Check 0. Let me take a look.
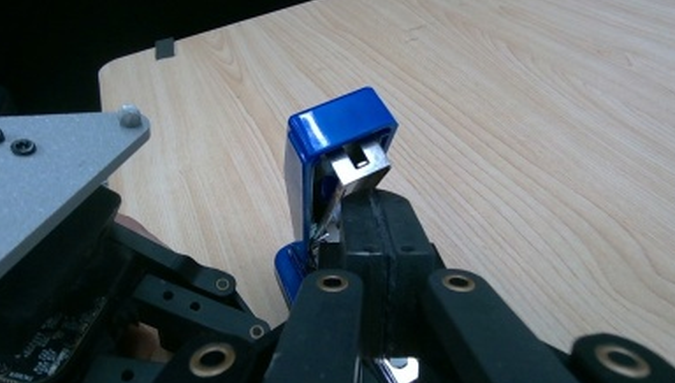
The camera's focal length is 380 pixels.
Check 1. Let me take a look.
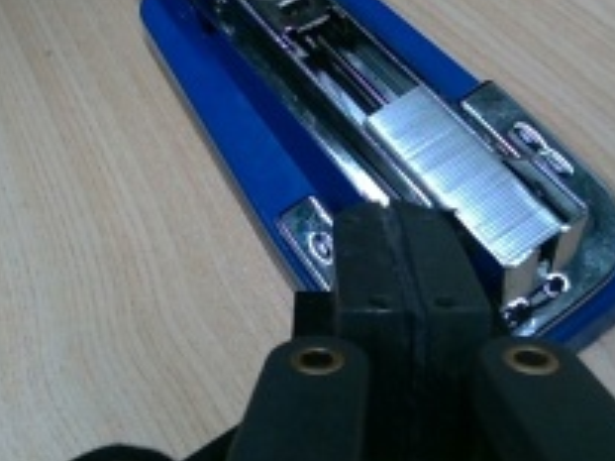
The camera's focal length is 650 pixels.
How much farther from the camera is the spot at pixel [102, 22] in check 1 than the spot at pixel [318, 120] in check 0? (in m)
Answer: 0.087 m.
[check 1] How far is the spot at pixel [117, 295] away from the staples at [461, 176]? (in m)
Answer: About 0.080 m.
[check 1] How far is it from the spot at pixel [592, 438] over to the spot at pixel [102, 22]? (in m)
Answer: About 0.172 m.
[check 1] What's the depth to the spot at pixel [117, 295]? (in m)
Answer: About 0.142 m.
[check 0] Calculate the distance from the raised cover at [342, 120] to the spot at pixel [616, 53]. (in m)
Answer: About 0.347 m.
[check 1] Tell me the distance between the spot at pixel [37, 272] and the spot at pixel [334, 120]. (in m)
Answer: About 0.078 m.
